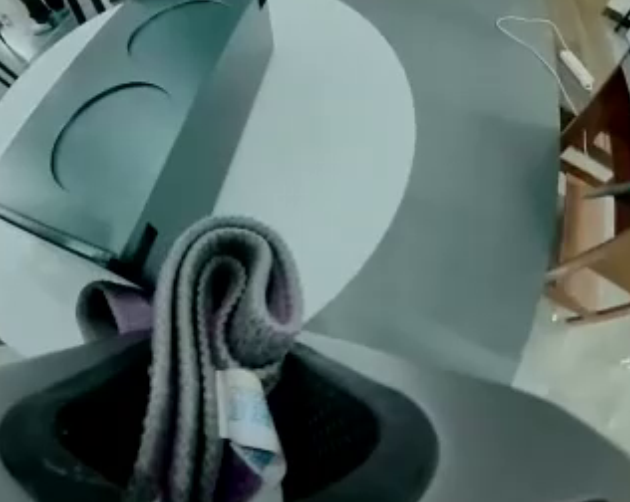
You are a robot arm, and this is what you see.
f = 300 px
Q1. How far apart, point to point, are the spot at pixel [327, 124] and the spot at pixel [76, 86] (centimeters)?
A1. About 19 centimetres

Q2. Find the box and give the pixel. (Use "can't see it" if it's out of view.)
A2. [136, 118]

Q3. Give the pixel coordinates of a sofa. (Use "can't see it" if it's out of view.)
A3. can't see it

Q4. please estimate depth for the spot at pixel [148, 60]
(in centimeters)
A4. About 15 centimetres

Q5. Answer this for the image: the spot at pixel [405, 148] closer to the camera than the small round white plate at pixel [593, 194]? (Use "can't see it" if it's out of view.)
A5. can't see it

